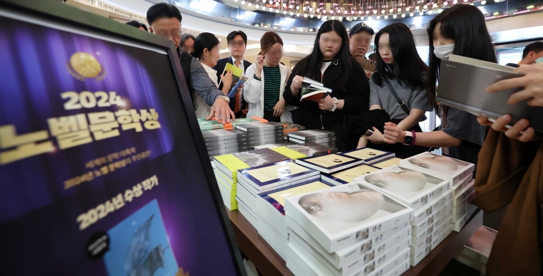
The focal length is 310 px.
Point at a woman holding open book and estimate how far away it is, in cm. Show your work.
Position in the image: (394, 90)
Edge pixels: (389, 151), (402, 24)
Apparent size = √((402 − 389)² + (151 − 24)²) = 128 px
Physical size ≈ 79.3 cm
Depth = focal length × physical size / apparent size = 310 × 79.3 / 128 = 192.1 cm
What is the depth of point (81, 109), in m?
0.54
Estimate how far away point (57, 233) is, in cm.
49.6
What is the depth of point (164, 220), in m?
0.63
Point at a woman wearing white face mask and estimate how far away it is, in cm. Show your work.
Position in the image: (455, 122)
Edge pixels: (442, 145), (464, 4)
Apparent size = √((464 − 442)² + (145 − 4)²) = 143 px
Physical size ≈ 70.1 cm
Depth = focal length × physical size / apparent size = 310 × 70.1 / 143 = 152.0 cm
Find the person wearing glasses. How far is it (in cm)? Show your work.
Position in the image: (189, 65)
Edge pixels: (154, 5), (227, 122)
Apparent size = √((227 − 154)² + (122 − 5)²) = 138 px
Physical size ≈ 89.4 cm
Depth = focal length × physical size / apparent size = 310 × 89.4 / 138 = 200.8 cm
